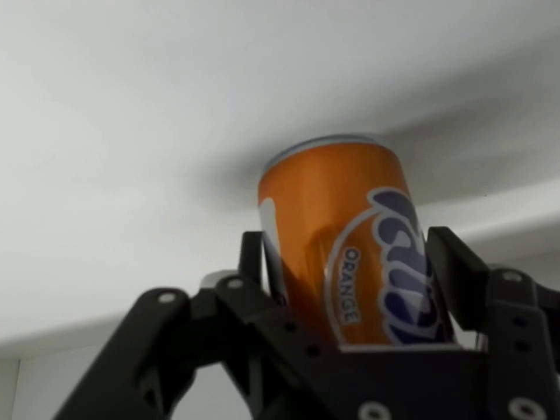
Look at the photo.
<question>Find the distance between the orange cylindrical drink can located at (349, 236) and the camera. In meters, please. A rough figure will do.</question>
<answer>It's about 0.13 m away.</answer>
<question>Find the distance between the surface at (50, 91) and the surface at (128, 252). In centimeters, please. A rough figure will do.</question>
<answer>roughly 12 cm</answer>
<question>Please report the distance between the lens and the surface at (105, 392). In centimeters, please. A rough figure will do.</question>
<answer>About 8 cm.</answer>
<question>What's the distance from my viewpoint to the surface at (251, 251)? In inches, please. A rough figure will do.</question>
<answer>Roughly 6 in from the viewpoint.</answer>
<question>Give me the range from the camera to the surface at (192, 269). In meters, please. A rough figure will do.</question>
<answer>Approximately 0.25 m.</answer>
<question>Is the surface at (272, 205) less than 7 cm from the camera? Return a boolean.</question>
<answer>false</answer>
